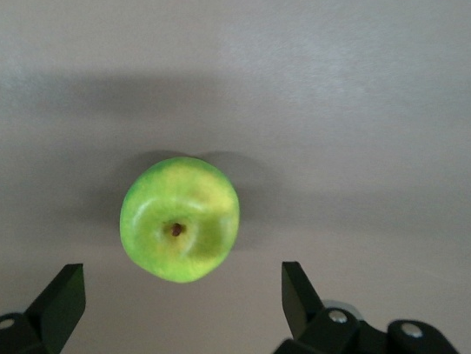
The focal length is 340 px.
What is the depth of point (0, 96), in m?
0.263
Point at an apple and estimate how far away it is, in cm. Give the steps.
Position in the image: (181, 208)
Edge pixels: (152, 273), (207, 164)
Size in pixels = sqrt((207 - 152)^2 + (273 - 164)^2) = 122 px
Real size ≈ 7.7 cm
Depth = focal length * real size / size in pixels = 340 * 7.7 / 122 = 21.5 cm
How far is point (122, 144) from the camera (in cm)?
26.3
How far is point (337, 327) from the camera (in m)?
0.099
